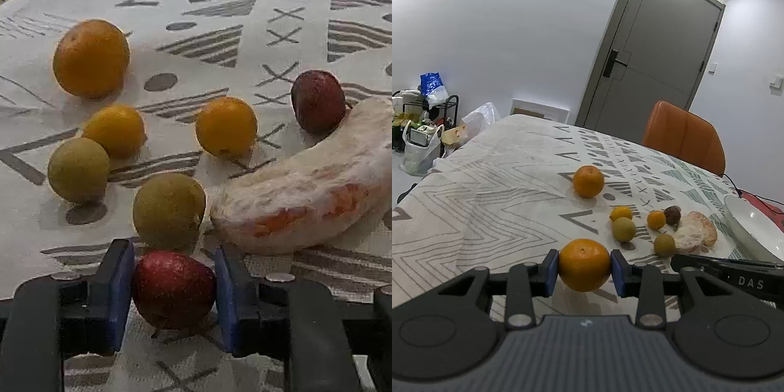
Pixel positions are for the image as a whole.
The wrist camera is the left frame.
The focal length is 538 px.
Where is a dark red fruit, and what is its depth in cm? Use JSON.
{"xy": [318, 100], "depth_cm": 21.3}
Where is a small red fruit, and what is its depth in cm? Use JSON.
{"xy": [172, 287], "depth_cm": 12.2}
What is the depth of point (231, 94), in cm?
26.2
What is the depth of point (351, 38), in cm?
26.4
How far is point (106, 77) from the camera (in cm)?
27.9
